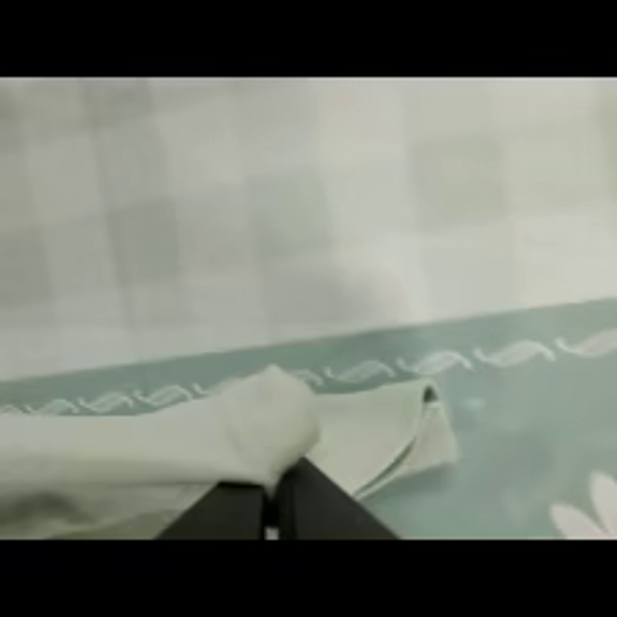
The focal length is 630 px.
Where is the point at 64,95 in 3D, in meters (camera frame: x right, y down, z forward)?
(-0.109, -0.133, 0.340)

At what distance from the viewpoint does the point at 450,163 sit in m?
0.297

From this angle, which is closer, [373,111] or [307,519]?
[307,519]

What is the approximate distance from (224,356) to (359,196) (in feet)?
0.356

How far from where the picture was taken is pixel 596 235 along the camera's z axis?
11.20 inches

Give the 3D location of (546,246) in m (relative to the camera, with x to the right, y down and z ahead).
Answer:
(0.128, -0.044, 0.291)

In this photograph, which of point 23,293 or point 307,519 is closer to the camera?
point 307,519

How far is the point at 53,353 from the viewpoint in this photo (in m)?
0.365

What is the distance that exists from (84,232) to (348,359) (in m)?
0.162

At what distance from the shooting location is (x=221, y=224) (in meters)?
0.330

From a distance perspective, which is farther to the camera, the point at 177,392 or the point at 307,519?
the point at 177,392

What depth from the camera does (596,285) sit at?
0.287m

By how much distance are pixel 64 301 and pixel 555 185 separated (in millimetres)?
260

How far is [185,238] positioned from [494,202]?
0.155m

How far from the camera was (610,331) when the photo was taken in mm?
287

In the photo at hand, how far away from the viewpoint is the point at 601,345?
0.289m

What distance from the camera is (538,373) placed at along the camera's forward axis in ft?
0.977

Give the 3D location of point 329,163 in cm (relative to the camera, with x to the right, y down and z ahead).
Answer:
(3.0, -8.8, 31.2)

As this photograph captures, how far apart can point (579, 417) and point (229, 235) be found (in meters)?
0.191

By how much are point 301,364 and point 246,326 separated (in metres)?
0.036

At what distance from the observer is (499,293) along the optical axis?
0.979ft
